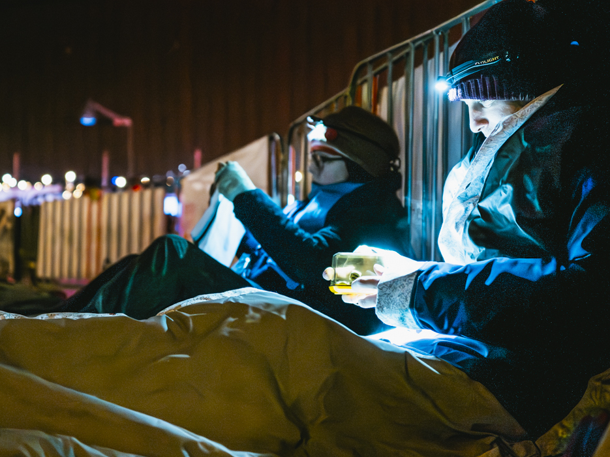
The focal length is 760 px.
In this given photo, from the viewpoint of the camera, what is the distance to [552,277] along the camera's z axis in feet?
5.70

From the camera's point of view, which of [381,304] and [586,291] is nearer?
[586,291]

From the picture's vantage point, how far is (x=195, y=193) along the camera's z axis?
25.7 ft

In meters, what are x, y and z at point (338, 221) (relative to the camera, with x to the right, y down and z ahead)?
(0.14, -0.03, 3.21)

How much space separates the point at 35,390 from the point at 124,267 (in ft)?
3.92

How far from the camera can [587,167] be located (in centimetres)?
181

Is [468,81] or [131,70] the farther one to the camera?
[131,70]

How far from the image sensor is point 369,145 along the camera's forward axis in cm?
327

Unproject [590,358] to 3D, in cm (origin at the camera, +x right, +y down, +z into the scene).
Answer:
(66, 30, 188)

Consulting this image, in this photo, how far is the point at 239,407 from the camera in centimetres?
175

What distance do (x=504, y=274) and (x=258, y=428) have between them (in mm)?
663

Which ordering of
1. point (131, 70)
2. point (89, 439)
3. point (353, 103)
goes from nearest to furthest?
1. point (89, 439)
2. point (353, 103)
3. point (131, 70)

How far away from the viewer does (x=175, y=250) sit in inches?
110

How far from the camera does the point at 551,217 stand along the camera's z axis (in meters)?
1.89

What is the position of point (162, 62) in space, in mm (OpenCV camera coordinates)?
(-3234, -3745, 16787)

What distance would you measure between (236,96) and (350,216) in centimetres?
1346

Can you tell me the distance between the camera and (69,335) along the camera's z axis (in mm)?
1757

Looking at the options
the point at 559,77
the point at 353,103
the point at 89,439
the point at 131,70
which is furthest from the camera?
the point at 131,70

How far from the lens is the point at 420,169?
3699mm

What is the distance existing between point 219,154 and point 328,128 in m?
13.5

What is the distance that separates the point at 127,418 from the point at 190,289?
1.11 meters

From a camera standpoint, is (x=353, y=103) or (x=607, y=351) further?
(x=353, y=103)

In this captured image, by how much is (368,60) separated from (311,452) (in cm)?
295
